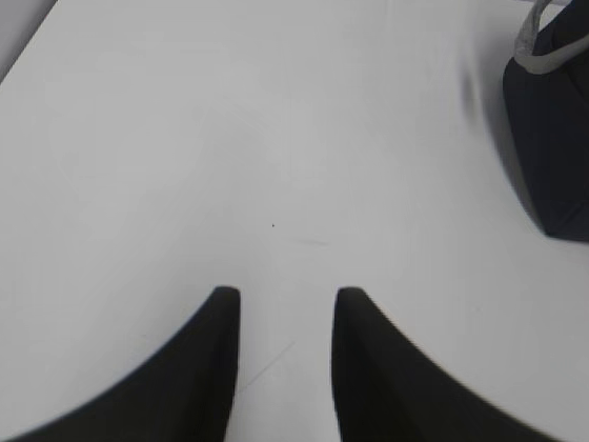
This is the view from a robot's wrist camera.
Next, the distance between pixel column 486, row 438 and pixel column 231, row 218. Give it in cm. Number only.
Answer:
36.1
Is pixel column 486, row 438 farther from the camera than pixel column 439, row 97, or is it the other way around?
Answer:
pixel column 439, row 97
Check: pixel column 231, row 218 nearer than 74 cm to camera? True or false?
Answer:
True.
What is the direct line distance between pixel column 256, row 79 and pixel column 577, row 383? Give it in cm. Number only.
Answer:
37.8
